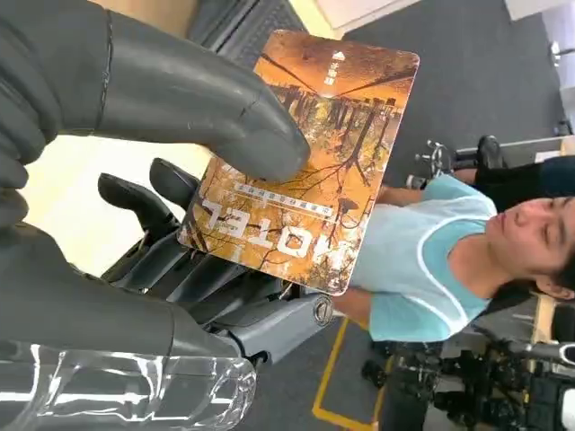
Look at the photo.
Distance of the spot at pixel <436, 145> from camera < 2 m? No
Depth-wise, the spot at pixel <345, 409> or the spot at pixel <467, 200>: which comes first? spot at pixel <467, 200>
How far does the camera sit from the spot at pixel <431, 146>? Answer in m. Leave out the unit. 2.64
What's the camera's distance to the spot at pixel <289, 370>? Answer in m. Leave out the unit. 1.84
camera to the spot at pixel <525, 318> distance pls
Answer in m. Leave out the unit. 2.28
